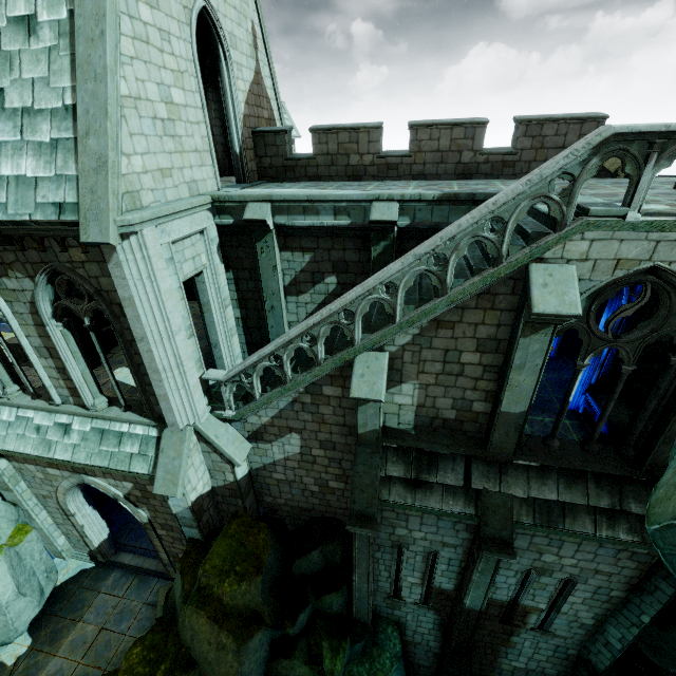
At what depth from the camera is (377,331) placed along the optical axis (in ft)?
24.7

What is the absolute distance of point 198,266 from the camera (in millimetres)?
9055

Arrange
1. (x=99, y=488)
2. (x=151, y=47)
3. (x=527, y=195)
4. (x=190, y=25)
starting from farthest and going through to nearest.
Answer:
(x=99, y=488) > (x=190, y=25) > (x=151, y=47) > (x=527, y=195)

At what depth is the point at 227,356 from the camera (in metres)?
11.0

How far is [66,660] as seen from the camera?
10.8 metres

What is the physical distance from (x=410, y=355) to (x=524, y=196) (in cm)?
371

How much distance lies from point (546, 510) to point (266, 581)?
24.7 feet

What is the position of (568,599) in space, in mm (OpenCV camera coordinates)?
(6311, 7148, 9242)

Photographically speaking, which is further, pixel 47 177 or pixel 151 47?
pixel 151 47

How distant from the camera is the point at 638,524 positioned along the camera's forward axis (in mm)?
7410

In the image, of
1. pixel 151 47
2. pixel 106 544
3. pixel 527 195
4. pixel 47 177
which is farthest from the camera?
pixel 106 544

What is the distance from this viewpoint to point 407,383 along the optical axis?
805cm

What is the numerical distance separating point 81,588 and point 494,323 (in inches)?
667

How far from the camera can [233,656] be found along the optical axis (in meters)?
8.00

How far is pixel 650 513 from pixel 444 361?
14.0ft

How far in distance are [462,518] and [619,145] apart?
7968 millimetres

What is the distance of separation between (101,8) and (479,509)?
40.7ft

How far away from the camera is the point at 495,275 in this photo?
6215 mm

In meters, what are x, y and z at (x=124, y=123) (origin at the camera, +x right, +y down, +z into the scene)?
(-4.16, -4.18, 6.57)

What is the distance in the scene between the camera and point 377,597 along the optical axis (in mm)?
11281

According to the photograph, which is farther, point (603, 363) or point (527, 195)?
point (603, 363)

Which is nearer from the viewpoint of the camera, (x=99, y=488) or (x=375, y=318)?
(x=375, y=318)

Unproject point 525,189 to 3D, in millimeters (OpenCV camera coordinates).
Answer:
(3020, -2391, 5445)
